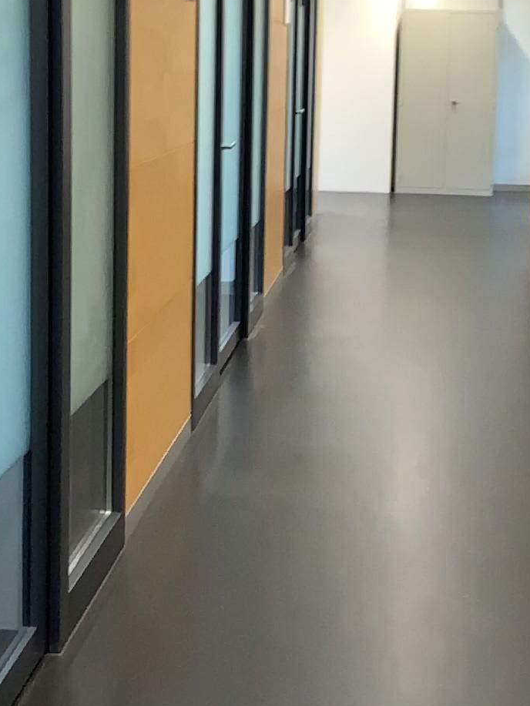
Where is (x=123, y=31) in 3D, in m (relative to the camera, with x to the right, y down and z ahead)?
(-0.40, -0.90, 3.40)

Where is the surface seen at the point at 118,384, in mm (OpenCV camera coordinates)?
(-422, 88, 3574)

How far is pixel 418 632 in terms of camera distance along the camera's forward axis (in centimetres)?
307

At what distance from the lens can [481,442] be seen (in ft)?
14.8

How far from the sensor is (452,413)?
4828 millimetres

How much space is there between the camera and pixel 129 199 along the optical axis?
3.52m

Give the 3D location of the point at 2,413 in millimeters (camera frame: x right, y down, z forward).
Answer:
(-554, 125, 2636)

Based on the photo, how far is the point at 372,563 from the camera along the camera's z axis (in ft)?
11.4

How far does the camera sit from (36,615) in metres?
2.91

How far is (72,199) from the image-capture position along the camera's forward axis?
2847 millimetres

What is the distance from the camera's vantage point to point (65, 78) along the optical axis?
269 centimetres

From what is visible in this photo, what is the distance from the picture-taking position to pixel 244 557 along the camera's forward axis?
349 centimetres
